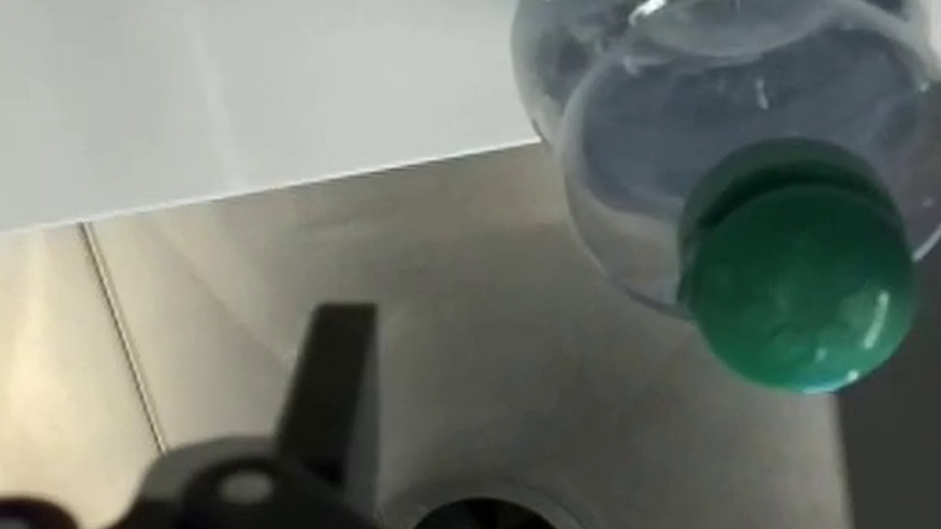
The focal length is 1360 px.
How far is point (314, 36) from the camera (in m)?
0.40
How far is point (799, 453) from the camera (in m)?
0.64
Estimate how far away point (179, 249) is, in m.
0.63
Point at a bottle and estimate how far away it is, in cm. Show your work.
Pixel: (743, 99)
Edge pixels: (566, 186), (937, 61)
Span in pixels = √((937 − 566)² + (186 − 61)²) = 391 px
True span ≈ 6.1 cm
Distance = focal length × true span ÷ span in pixels = 1360 × 6.1 ÷ 391 = 21.2 cm
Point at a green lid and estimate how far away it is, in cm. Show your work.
Pixel: (793, 229)
Edge pixels: (798, 141), (798, 390)
Span in pixels = 390 − 141 = 249 px
True span ≈ 3.3 cm
Distance = focal length × true span ÷ span in pixels = 1360 × 3.3 ÷ 249 = 18.0 cm
